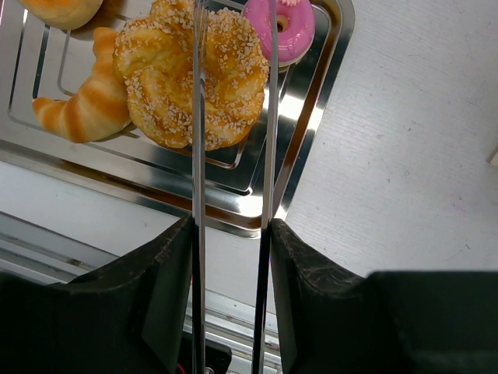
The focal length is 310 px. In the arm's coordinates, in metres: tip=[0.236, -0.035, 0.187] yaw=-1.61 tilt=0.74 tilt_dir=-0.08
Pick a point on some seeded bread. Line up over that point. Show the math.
Seeded bread: at (159, 78)
Where the gripper would land: (234, 181)
Error right in the image ≈ -0.058 m
Error up in the image ≈ 0.089 m
Image right, in the arm's axes = (cos(yaw), sin(yaw)) = (cos(-1.61), sin(-1.61)) = (-0.039, -0.999)
Image up, in the arm's axes = (-sin(yaw), cos(yaw)) = (0.999, -0.039)
Move = error right · image right + error up · image up = -0.058 · (-0.039, -0.999) + 0.089 · (0.999, -0.039) = (0.091, 0.054) m
New position = tip + move = (0.236, -0.035) + (0.091, 0.054) = (0.327, 0.019) m
Length of the move = √(0.091² + 0.054²) = 0.106 m
Lined up to begin with (within 0.02 m)? 0.106 ≥ 0.02, so no
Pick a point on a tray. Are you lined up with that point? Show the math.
Tray: at (307, 149)
Where the gripper would land: (234, 181)
Error right in the image ≈ 0.074 m
Error up in the image ≈ 0.033 m
Image right, in the arm's axes = (cos(yaw), sin(yaw)) = (cos(-1.61), sin(-1.61)) = (-0.039, -0.999)
Image up, in the arm's axes = (-sin(yaw), cos(yaw)) = (0.999, -0.039)
Move = error right · image right + error up · image up = 0.074 · (-0.039, -0.999) + 0.033 · (0.999, -0.039) = (0.030, -0.075) m
New position = tip + move = (0.236, -0.035) + (0.030, -0.075) = (0.266, -0.110) m
Length of the move = √(0.030² + (-0.075)²) = 0.081 m
Lined up (within 0.02 m)? 0.081 ≥ 0.02, so no
